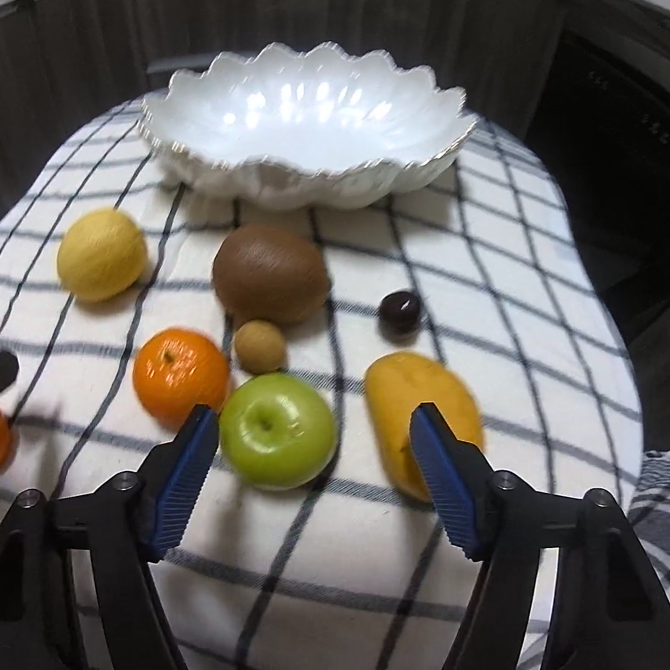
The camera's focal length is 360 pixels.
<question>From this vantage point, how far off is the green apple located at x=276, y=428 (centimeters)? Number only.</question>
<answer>12.8</answer>
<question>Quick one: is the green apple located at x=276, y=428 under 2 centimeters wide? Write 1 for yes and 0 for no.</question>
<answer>0</answer>
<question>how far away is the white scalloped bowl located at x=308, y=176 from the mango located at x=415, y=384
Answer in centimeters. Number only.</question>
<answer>12.4</answer>
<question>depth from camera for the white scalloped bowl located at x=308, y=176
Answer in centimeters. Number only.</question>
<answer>19.1</answer>
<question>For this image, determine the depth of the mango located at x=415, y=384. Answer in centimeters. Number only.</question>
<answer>15.3</answer>
